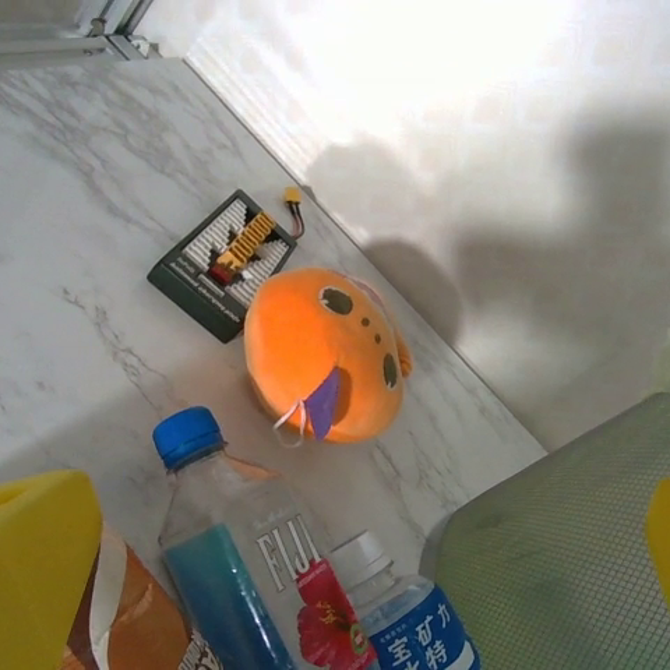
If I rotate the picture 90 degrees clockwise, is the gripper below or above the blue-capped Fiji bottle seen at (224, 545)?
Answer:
below
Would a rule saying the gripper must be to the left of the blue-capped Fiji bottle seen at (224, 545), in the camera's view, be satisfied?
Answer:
no
